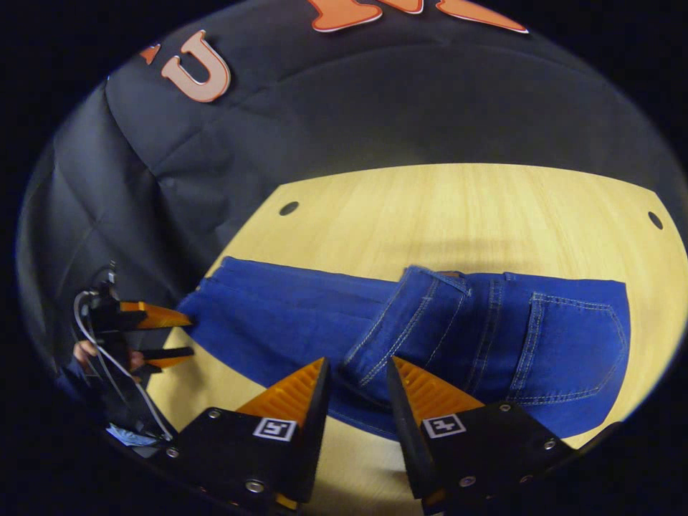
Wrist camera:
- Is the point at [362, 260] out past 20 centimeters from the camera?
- yes
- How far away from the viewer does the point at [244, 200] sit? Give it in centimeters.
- 77.6 centimeters
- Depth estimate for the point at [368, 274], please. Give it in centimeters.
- 32.1 centimeters
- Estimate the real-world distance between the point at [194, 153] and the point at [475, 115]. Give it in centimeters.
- 84.1 centimeters
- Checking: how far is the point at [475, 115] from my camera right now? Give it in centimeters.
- 28.9 centimeters
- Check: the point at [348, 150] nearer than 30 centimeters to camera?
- no
